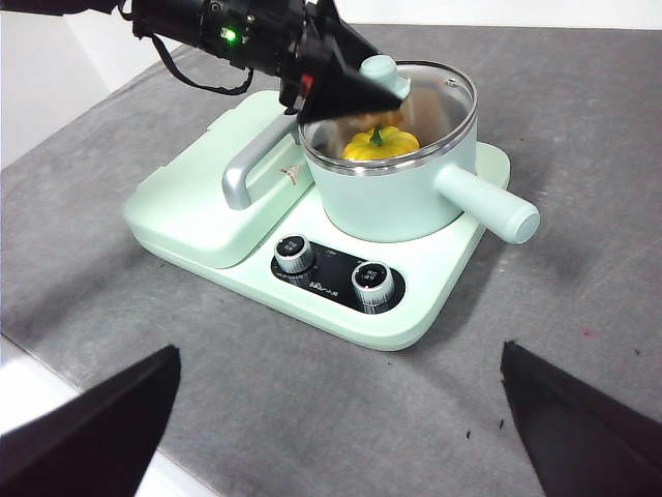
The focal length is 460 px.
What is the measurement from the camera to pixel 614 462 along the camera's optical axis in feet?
0.257

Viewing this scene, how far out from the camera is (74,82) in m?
1.451

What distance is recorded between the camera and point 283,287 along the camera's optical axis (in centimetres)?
41.5

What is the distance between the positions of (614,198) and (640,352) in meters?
0.177

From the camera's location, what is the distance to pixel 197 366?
1.459 feet

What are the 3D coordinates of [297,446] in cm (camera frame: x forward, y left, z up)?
(37.2, 3.3, -15.9)

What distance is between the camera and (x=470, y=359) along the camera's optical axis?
0.390 meters

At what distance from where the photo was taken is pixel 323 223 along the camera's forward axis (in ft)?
1.516

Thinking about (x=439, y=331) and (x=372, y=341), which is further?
(x=439, y=331)

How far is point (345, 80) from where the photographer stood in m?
0.375

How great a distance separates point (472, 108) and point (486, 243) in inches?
5.78

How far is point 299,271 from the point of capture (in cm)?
41.8

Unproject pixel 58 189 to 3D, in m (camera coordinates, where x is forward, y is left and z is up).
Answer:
(0.723, 0.433, 0.088)

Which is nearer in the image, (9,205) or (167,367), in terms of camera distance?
(167,367)

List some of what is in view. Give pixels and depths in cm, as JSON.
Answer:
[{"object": "pumpkin", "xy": [379, 142], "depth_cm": 44.0}, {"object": "bench", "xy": [580, 352], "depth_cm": 37.4}]

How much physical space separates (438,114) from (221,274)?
0.252 m

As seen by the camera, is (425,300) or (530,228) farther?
(425,300)
